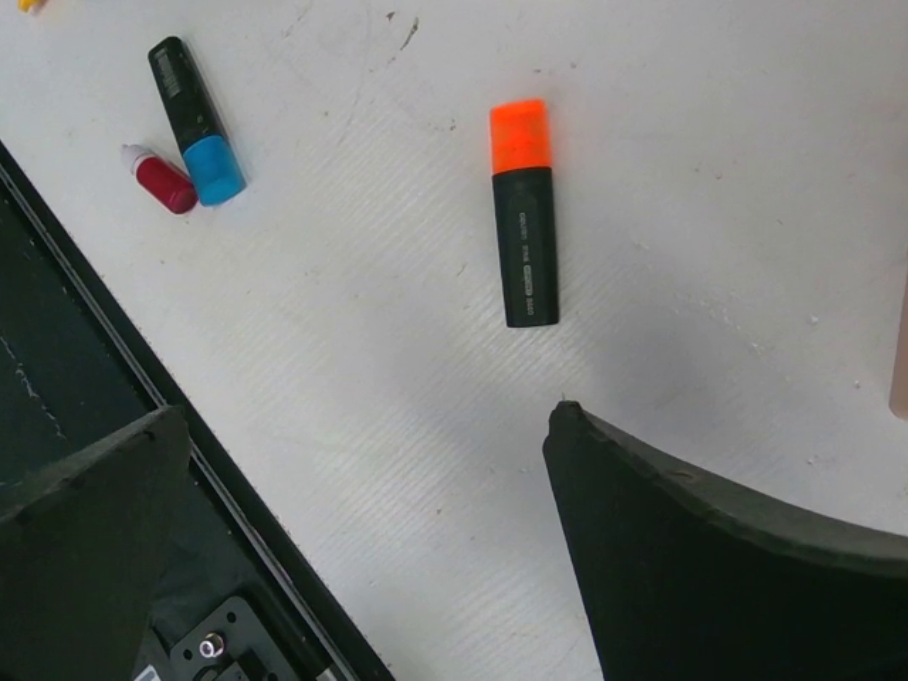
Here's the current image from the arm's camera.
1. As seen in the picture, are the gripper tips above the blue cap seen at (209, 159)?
No
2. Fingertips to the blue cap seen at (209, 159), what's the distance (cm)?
25cm
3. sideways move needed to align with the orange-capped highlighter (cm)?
7cm to the right
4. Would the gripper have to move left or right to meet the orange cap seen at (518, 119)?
Right
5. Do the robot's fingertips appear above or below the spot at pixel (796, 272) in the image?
Below
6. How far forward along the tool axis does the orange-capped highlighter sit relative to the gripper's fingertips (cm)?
16cm
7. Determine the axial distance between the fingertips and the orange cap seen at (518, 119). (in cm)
18cm
